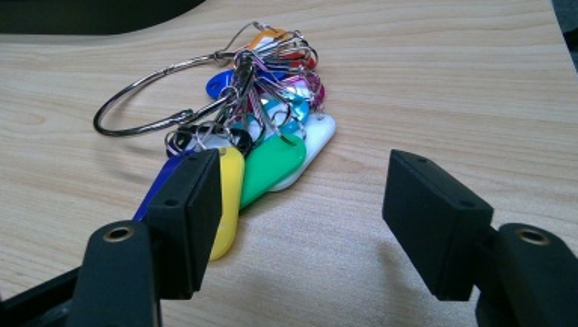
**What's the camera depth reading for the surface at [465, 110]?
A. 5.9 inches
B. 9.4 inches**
A

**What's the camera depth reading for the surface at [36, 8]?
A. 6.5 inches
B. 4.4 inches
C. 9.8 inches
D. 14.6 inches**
C

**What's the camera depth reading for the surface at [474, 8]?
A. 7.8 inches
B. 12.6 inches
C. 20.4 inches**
A

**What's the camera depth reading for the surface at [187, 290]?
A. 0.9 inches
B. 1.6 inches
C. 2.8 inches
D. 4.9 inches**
C

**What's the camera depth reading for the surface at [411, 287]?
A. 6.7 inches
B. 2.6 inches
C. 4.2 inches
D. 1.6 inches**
C

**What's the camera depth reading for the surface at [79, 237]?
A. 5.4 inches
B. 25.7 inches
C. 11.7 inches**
A

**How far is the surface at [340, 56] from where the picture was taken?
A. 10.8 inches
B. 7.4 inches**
B

